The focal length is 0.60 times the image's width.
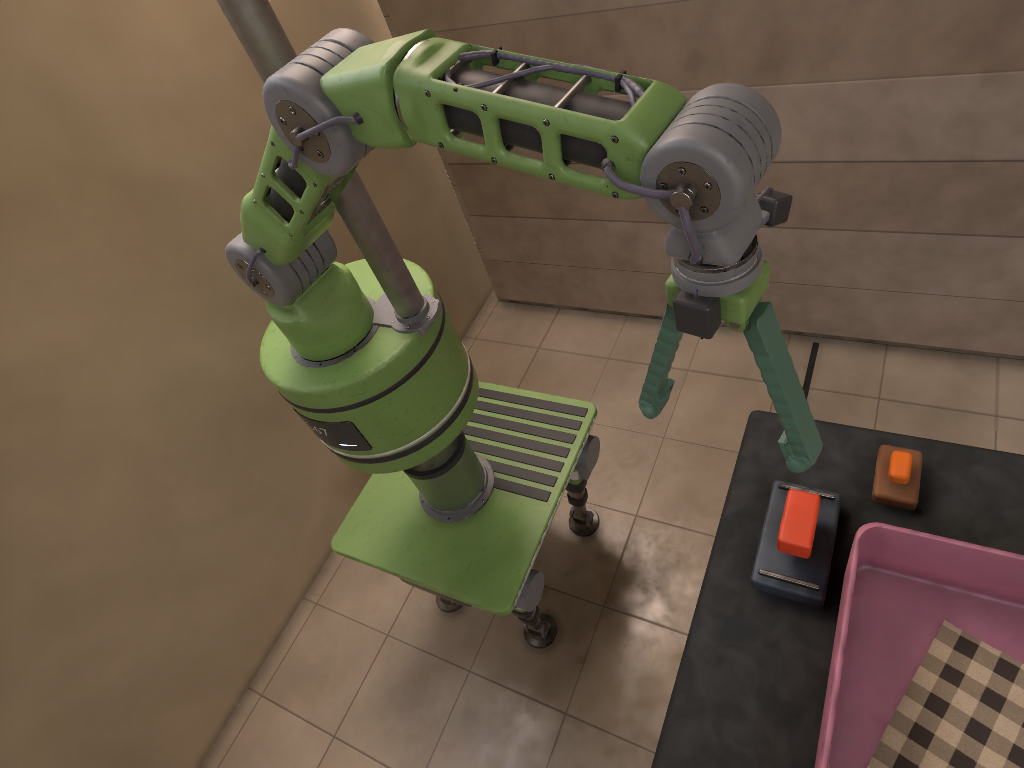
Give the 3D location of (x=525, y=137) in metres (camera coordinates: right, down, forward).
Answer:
(0.010, -0.191, 0.488)

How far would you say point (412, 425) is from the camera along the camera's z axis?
1136mm

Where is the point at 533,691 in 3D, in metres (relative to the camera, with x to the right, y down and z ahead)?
(0.058, 0.836, 1.713)

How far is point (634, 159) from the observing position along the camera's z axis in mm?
434

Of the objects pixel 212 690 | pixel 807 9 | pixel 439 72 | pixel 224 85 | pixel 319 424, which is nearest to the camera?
pixel 439 72

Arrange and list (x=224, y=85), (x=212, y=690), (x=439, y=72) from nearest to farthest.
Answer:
1. (x=439, y=72)
2. (x=224, y=85)
3. (x=212, y=690)

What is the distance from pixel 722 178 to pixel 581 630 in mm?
1609

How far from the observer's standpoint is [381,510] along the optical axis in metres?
1.59

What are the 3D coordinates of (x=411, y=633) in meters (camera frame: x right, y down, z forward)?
(-0.306, 0.759, 1.917)

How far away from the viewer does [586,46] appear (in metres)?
1.70

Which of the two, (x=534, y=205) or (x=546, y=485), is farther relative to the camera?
(x=534, y=205)

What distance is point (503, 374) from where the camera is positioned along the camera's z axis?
8.204 feet

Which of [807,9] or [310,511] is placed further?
[310,511]

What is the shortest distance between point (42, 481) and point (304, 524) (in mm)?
814

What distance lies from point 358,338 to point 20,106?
0.83 m

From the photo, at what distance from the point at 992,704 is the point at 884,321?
57.80 inches

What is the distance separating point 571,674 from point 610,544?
15.37 inches

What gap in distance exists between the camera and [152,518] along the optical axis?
62.40 inches

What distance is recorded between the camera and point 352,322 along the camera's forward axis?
41.40 inches

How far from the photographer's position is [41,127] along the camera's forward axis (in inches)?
49.11

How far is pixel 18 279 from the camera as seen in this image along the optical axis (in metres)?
1.25

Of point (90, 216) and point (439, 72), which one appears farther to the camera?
point (90, 216)

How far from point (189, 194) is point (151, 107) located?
7.85 inches
